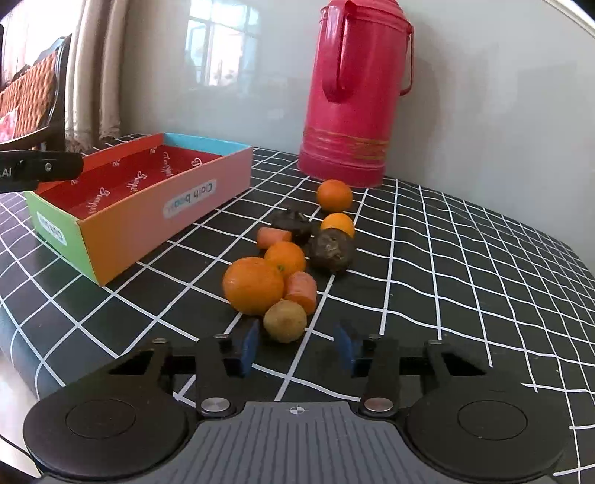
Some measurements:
measured depth of the red flask at pixel (x=364, y=36)	28.2 cm
true distance the small brownish-green fruit at pixel (x=286, y=319) to the box at pixel (x=147, y=210)	14.2 cm
the small brownish-green fruit at pixel (x=286, y=319) width across	2.5 cm
width (the dark fruit at pixel (x=331, y=247))	3.7 cm
measured depth of the box at pixel (x=147, y=210)	19.9 cm
